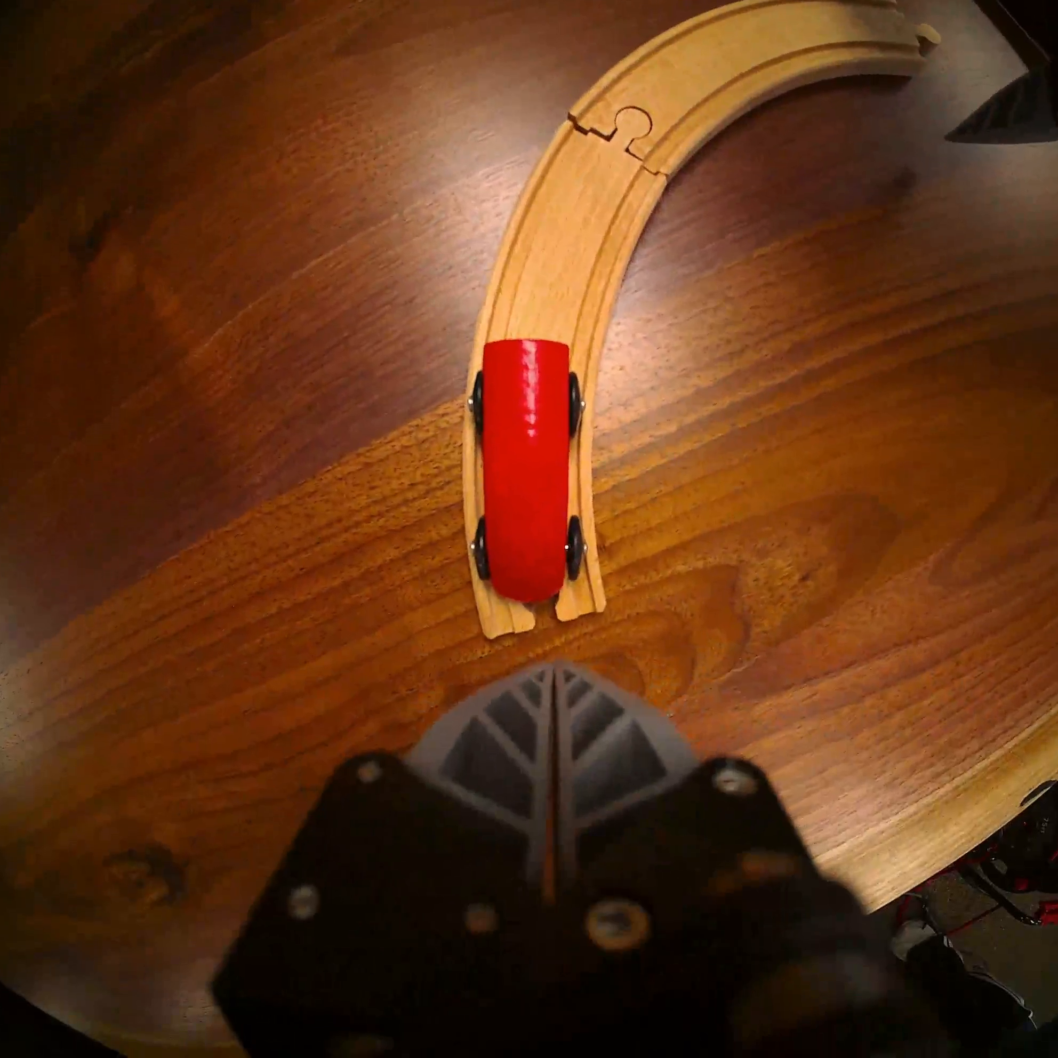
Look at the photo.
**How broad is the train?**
It measures about 2.4 cm.

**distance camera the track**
Around 15.7 cm.

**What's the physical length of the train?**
Around 7.5 cm, longest side.

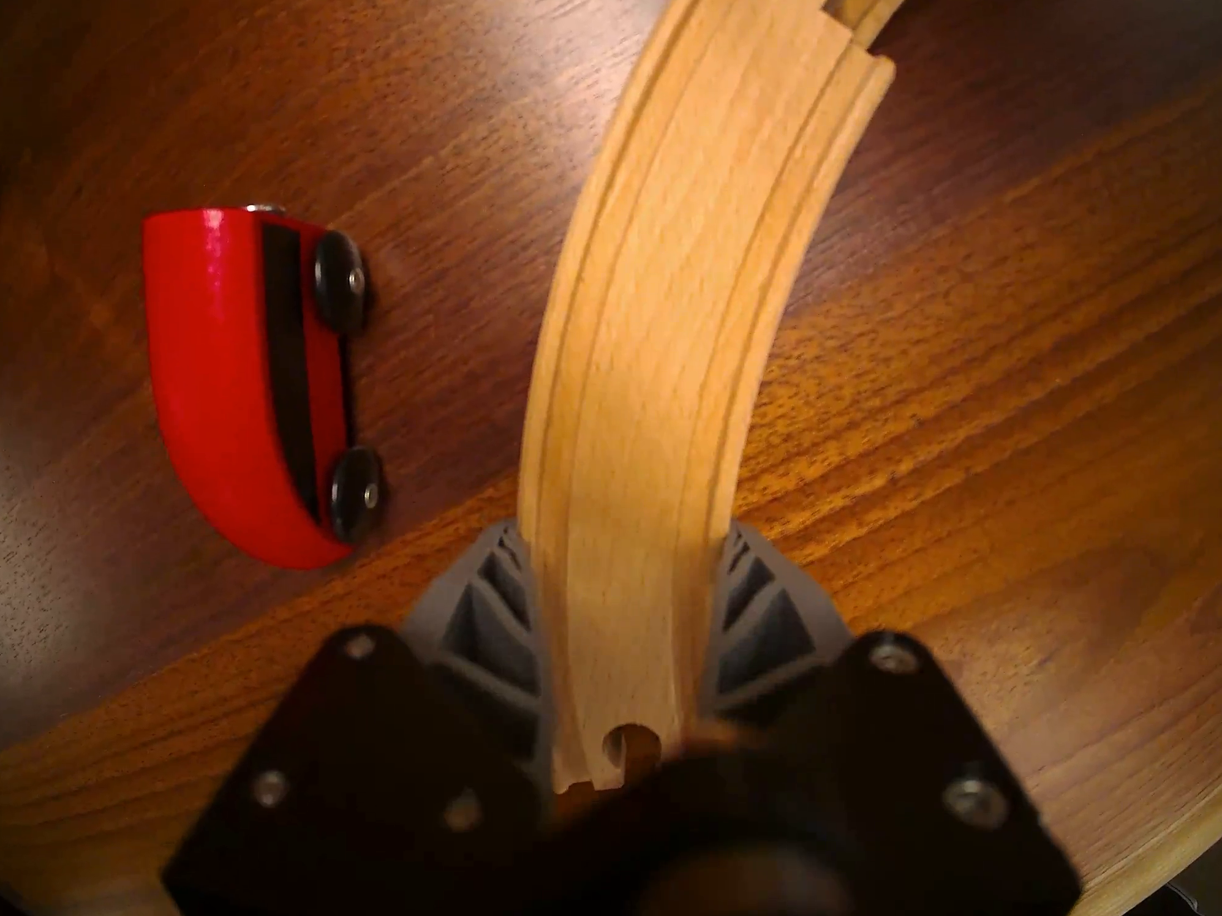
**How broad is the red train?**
It measures about 3.6 cm.

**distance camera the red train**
Around 8.8 cm.

